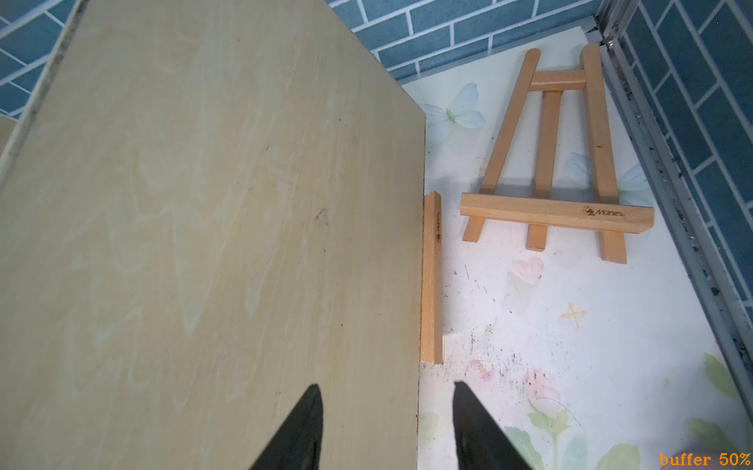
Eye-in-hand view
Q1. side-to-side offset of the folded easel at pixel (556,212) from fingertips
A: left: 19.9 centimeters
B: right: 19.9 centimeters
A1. B

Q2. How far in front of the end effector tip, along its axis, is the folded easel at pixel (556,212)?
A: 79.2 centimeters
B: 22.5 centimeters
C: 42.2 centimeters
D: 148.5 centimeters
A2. B

